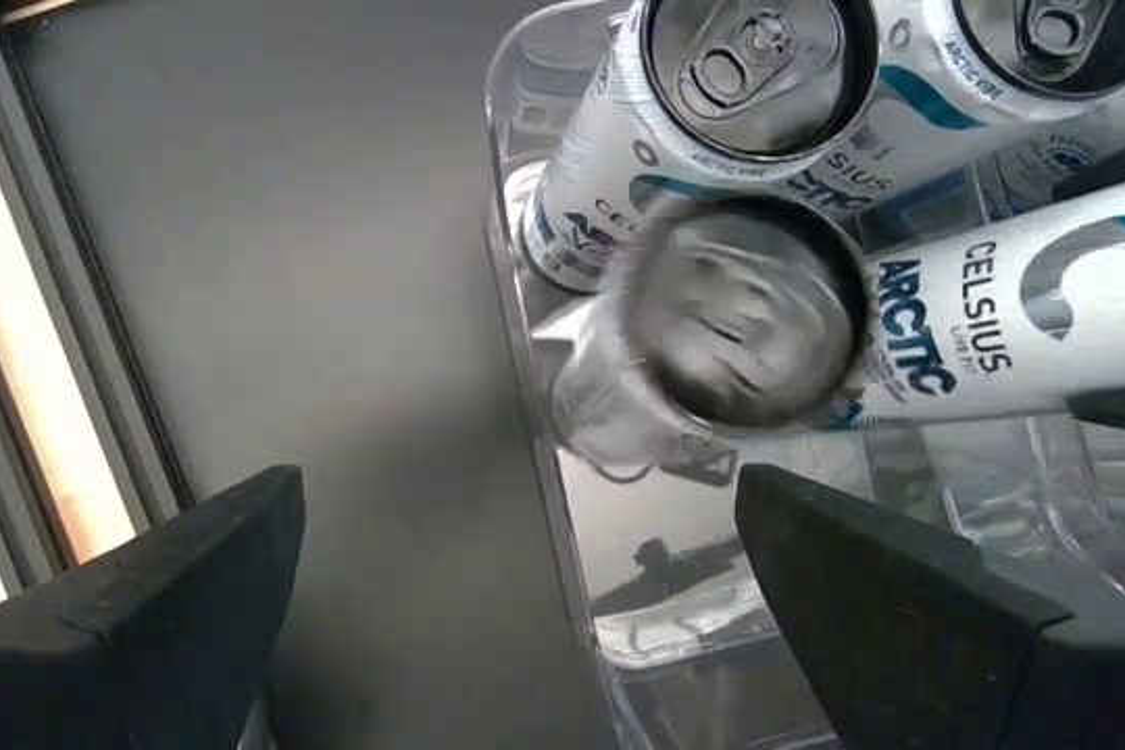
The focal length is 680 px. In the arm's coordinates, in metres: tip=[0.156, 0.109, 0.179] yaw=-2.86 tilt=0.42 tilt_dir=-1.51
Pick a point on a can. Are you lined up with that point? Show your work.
Can: at (734, 80)
Where the gripper would land: (450, 451)
Gap right in the picture ≈ 0.053 m
Gap up in the picture ≈ 0.089 m
Picture right, in the arm's axes = (cos(yaw), sin(yaw)) = (cos(-2.86), sin(-2.86)) = (-0.961, -0.278)
Picture up, in the arm's axes = (-sin(yaw), cos(yaw)) = (0.278, -0.961)
Move = gap right × picture right + gap up × picture up = 0.053 × (-0.961, -0.278) + 0.089 × (0.278, -0.961) = (-0.026, -0.100) m
Goal = tip + move = (0.156, 0.109) + (-0.026, -0.100) = (0.130, 0.009) m
Length of the move = √((-0.026)² + (-0.100)²) = 0.103 m
Lined up (within 0.02 m)? 0.103 ≥ 0.02, so no
